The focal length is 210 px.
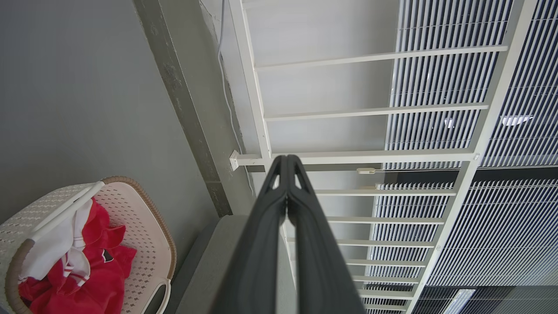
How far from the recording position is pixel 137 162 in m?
0.557

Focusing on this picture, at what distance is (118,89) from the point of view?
50.8 cm

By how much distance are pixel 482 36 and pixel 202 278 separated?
44.72 inches

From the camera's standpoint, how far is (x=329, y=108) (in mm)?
1029

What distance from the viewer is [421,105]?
74.3 centimetres

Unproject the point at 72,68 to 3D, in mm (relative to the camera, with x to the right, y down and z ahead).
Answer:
(-412, -162, 406)

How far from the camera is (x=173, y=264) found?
1.549 ft

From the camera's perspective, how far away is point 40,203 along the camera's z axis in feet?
0.989

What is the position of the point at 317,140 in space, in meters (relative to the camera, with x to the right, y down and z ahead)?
(0.207, -0.051, 1.118)

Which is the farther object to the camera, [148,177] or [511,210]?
[511,210]

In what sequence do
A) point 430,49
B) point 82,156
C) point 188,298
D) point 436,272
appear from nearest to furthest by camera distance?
point 82,156, point 188,298, point 430,49, point 436,272

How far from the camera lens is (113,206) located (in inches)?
16.77

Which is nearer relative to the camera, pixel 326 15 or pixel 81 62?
pixel 81 62

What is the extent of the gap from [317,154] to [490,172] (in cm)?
78.8

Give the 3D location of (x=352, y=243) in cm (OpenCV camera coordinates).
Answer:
(39.5, 50.2, 113.0)

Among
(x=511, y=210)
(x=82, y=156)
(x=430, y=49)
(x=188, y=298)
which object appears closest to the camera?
(x=82, y=156)

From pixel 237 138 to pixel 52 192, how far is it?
2.434ft

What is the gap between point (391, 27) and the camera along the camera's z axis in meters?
0.809

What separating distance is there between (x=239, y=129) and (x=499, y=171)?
3.958 ft

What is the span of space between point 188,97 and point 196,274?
1.737ft

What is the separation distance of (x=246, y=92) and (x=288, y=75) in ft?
0.708

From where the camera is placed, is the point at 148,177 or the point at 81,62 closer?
the point at 81,62

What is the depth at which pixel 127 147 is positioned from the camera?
20.80 inches
